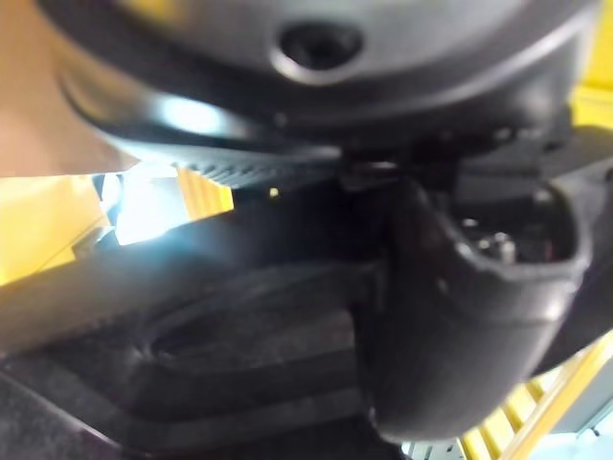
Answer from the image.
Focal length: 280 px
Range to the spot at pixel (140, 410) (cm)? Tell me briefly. 9.1 cm from the camera.
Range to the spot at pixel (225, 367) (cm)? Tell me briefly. 8.6 cm from the camera.
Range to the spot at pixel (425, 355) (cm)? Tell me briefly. 5.6 cm from the camera.
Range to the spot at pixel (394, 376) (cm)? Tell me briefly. 6.3 cm from the camera.
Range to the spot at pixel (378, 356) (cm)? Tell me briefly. 6.6 cm from the camera.
